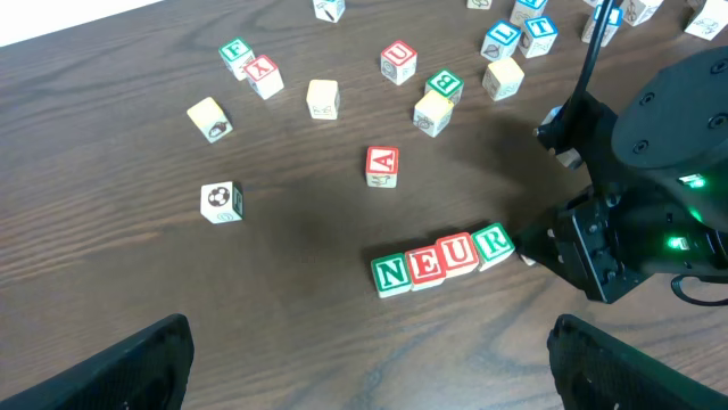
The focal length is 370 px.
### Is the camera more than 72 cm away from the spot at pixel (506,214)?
Nope.

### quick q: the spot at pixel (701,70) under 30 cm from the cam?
Yep.

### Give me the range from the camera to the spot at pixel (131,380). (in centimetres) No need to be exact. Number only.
8

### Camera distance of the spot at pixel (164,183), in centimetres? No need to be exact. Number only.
39

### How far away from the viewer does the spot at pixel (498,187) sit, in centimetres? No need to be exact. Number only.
37

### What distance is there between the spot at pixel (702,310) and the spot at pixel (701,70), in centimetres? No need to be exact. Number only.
27

